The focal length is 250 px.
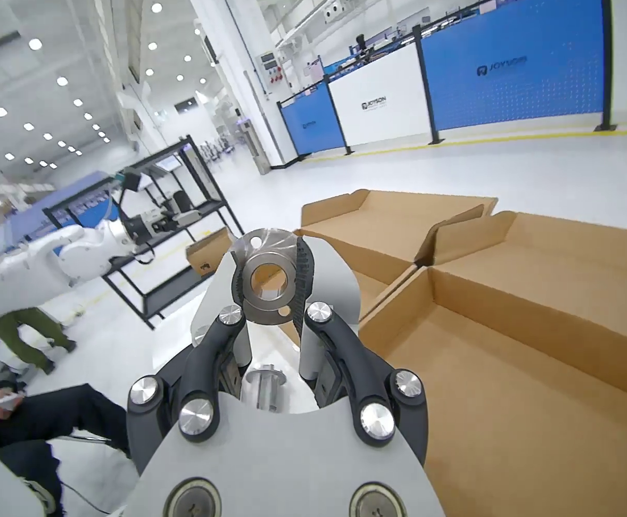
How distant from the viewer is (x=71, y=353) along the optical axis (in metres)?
1.988

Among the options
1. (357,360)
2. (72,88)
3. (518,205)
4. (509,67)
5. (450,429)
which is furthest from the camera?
(72,88)

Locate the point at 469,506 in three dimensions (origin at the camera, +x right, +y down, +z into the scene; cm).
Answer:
(13.8, 21.8, 21.0)

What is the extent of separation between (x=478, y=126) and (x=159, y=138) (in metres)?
5.174

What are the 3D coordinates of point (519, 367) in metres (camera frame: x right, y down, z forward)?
(0.231, 0.123, 0.281)

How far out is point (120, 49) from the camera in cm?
339.7

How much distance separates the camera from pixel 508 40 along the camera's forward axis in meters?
1.982

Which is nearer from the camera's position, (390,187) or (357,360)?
(357,360)

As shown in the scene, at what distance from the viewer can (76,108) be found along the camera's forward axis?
4061 millimetres

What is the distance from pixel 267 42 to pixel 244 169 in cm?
213.2

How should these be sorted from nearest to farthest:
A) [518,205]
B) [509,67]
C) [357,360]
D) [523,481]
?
[357,360] < [523,481] < [518,205] < [509,67]

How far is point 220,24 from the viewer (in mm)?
2668

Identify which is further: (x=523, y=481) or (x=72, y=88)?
(x=72, y=88)

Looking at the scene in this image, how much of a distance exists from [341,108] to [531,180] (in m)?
2.909

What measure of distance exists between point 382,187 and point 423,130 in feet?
4.384

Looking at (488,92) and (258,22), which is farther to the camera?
(258,22)

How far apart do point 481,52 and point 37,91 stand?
5.922m

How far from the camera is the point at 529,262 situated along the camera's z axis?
0.354 meters

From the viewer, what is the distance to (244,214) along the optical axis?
10.970 ft

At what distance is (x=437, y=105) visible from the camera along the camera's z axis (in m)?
2.817

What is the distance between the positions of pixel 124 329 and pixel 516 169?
3447 mm

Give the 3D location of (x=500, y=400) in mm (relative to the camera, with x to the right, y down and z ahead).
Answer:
(197, 151, 264)

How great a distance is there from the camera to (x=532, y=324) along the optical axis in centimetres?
27.9
